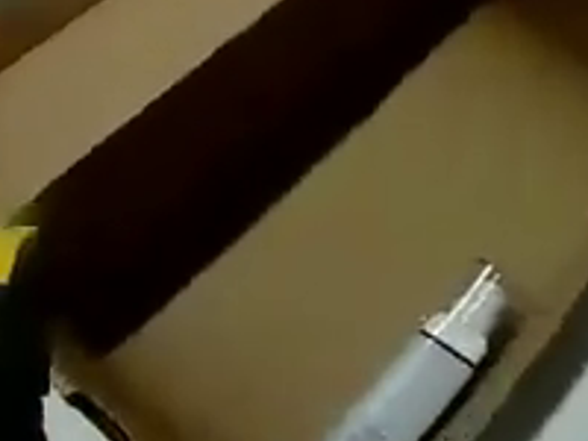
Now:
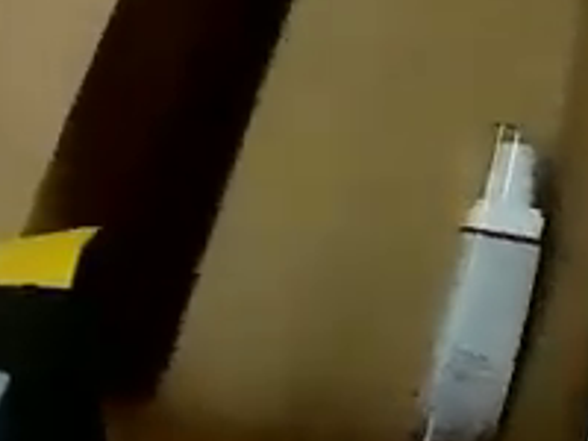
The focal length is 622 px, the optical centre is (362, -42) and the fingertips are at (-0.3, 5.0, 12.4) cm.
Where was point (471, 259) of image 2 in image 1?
[415, 356]
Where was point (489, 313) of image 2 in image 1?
[408, 404]
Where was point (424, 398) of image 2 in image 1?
out of view
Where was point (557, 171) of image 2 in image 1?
[516, 318]
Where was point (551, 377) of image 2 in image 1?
out of view
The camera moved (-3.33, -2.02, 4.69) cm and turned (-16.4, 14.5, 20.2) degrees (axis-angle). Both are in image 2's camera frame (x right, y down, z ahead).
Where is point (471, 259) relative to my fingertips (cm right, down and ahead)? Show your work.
In image 1: (415, 356)
Lens distortion: too large to triangulate
Depth by eye ≈ 18.8 cm
Right of the camera ≈ 3.6 cm
Down from the camera ≈ 10.0 cm
Offset = (right, down, depth) − fingertips = (3.6, 10.0, 18.8) − (-0.3, 5.0, 12.4) = (3.9, 5.0, 6.4) cm
Between the fingers? no
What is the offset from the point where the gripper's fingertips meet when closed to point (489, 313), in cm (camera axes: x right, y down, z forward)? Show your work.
In image 1: (408, 404)
Lens distortion: too large to triangulate
Depth by eye ≈ 17.8 cm
Right of the camera ≈ 4.2 cm
Down from the camera ≈ 11.7 cm
Offset = (right, down, depth) − fingertips = (4.2, 11.7, 17.8) − (-0.3, 5.0, 12.4) = (4.5, 6.7, 5.4) cm
Between the fingers? no
